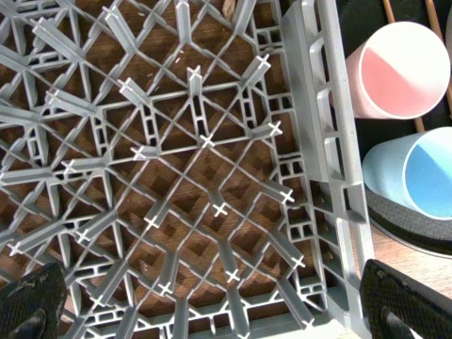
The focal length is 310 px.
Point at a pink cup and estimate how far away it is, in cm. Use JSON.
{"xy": [397, 65], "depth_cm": 26.3}
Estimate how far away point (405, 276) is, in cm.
7.9
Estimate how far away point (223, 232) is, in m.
0.325
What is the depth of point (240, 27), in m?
0.299
